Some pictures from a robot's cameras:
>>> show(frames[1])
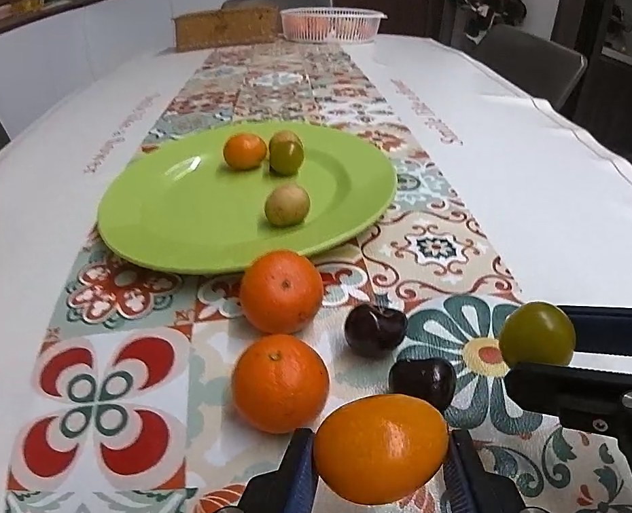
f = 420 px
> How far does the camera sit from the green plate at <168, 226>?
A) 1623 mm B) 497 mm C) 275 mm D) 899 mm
C
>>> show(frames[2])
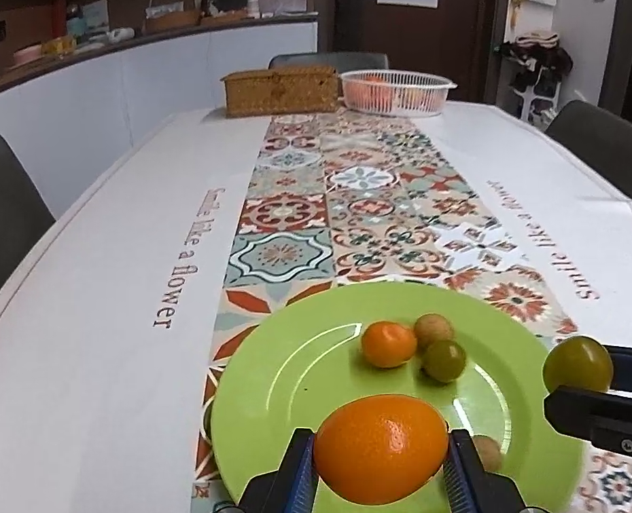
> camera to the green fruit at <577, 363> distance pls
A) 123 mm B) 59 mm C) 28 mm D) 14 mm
A
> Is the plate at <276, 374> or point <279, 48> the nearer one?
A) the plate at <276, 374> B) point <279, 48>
A
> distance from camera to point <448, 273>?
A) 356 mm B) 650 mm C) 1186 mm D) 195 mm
A
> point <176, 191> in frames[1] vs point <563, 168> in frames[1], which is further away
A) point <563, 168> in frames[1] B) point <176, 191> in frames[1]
A
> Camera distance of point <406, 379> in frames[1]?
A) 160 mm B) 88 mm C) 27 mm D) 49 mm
A
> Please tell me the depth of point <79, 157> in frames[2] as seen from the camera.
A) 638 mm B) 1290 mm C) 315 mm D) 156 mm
B
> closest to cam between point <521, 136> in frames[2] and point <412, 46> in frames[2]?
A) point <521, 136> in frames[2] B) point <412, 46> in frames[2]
A
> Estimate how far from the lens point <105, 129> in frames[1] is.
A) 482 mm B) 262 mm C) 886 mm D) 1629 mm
A
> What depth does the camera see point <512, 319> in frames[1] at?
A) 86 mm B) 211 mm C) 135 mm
C
